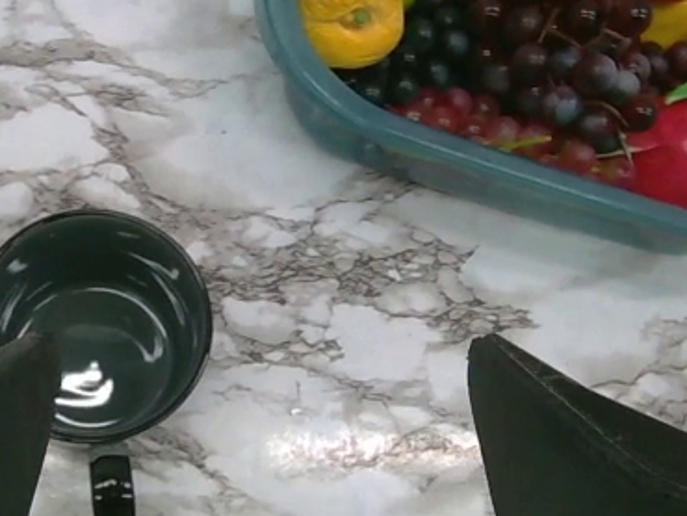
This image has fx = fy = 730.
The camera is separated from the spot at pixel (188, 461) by 347 millimeters.
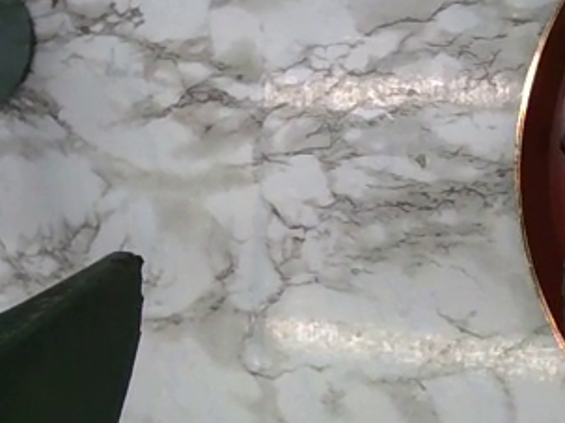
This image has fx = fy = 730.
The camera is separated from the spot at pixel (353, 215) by 388 millimeters.
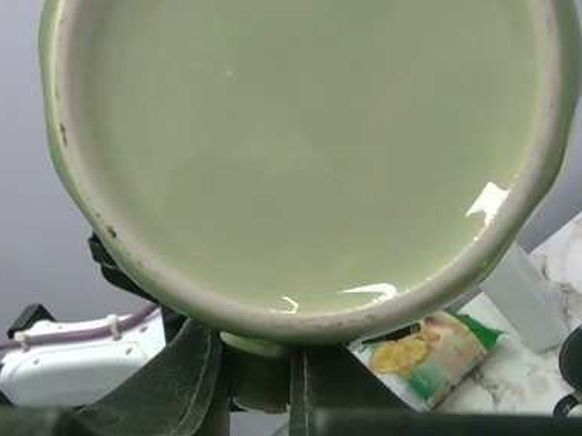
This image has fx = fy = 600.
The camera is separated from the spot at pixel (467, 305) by 857 millimeters.
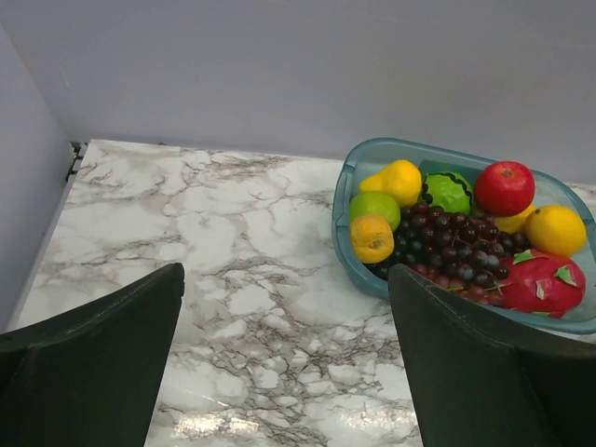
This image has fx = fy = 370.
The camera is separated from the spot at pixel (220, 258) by 493 millimeters.
